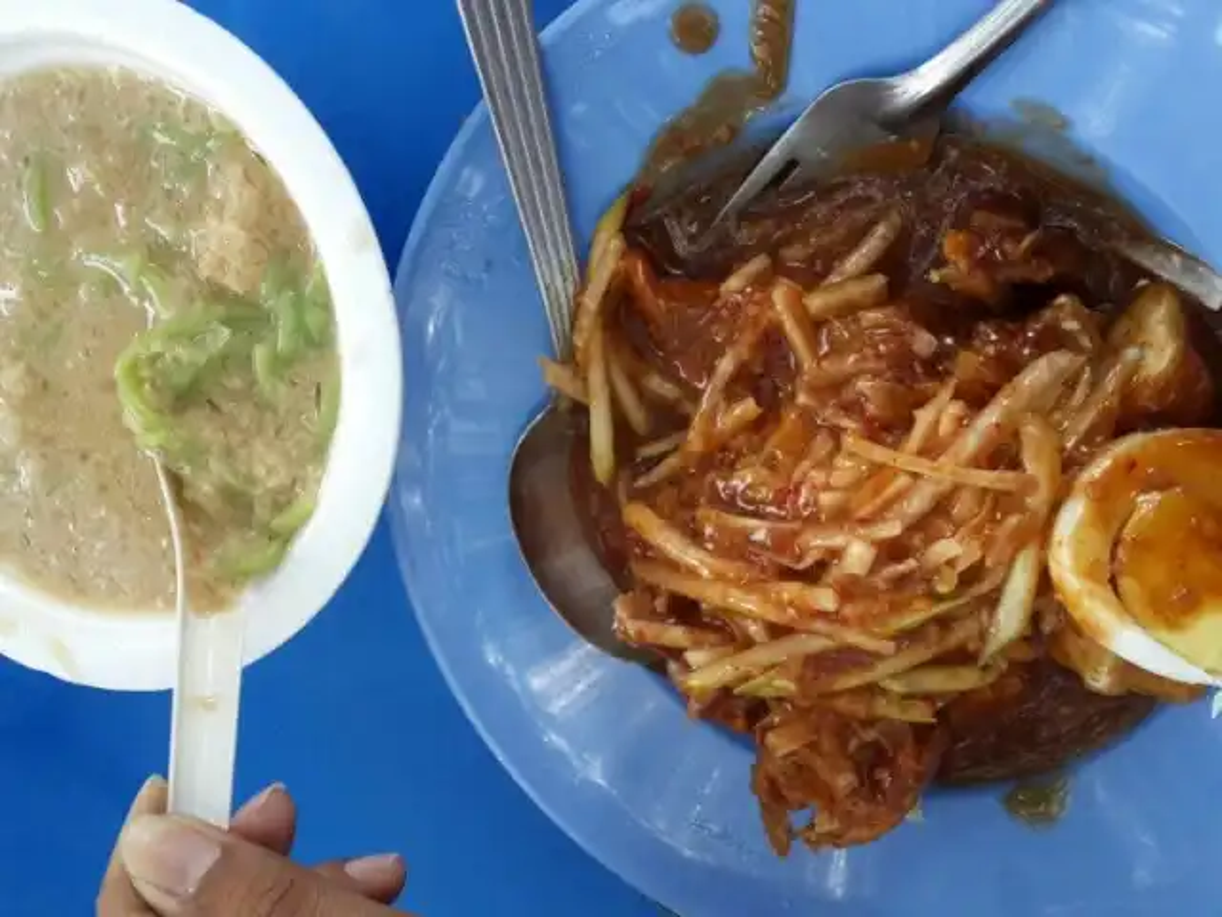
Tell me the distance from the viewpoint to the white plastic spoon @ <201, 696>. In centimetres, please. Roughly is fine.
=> 39 centimetres
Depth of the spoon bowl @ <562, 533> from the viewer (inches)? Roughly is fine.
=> 17 inches
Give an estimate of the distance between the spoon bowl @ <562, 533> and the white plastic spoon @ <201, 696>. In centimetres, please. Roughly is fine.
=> 8 centimetres
